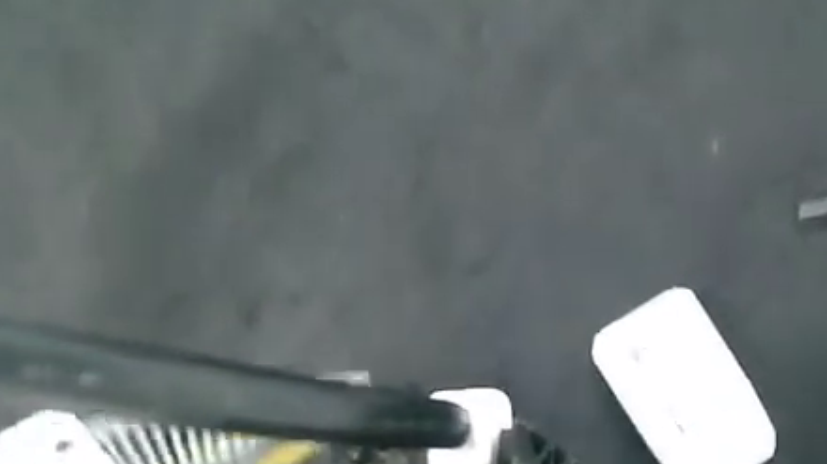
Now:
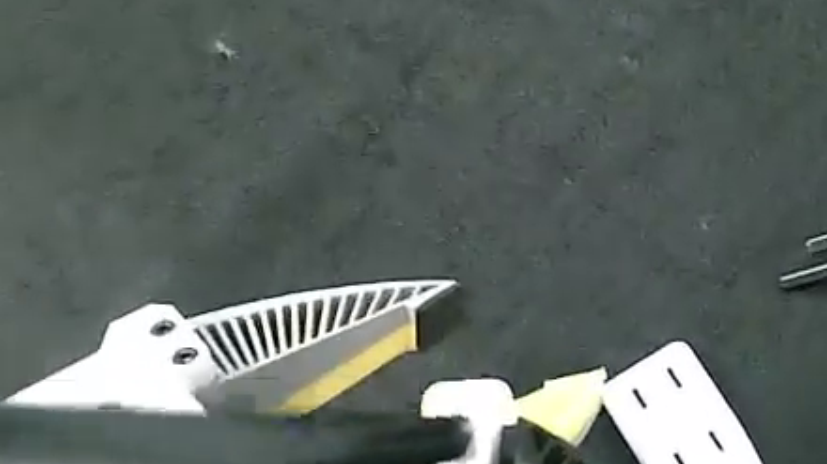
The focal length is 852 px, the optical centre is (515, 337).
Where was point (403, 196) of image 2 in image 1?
[360, 110]
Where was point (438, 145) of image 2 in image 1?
[399, 45]
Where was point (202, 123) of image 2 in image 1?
[113, 18]
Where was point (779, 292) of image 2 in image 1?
[797, 224]
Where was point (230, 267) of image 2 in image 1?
[163, 198]
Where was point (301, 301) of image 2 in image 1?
moved
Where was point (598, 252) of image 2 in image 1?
[590, 178]
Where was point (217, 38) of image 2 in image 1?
out of view
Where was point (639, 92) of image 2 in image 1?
out of view
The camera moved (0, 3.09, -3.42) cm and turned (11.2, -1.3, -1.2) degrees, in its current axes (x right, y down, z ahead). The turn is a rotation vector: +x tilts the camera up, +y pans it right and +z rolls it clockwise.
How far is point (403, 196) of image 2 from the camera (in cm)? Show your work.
In image 1: (360, 110)
Lens distortion: small
With the camera's turn undone = (360, 110) rotated by (-11.2, 1.3, 1.2) degrees = (387, 279)
Shift in y = 279 − 196 = 83 px
Pixels from centre = 279 − 337 = -58 px
Depth = (focal length × move down − pixels from centre × move ahead) / shift = (852 × 3.09 − (-58) × (-3.42)) / 83 = (2632.68 − 198.36) / 83 = 2434.32 / 83 = 29.3 cm
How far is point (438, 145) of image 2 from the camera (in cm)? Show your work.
In image 1: (399, 45)
Lens distortion: small
With the camera's turn undone = (399, 45) rotated by (-11.2, 1.3, 1.2) degrees = (428, 220)
Shift in y = 220 − 145 = 75 px
Pixels from centre = 220 − 337 = -117 px
Depth = (focal length × move down − pixels from centre × move ahead) / shift = (852 × 3.09 − (-117) × (-3.42)) / 75 = (2632.68 − 400.14) / 75 = 2232.54 / 75 = 29.8 cm
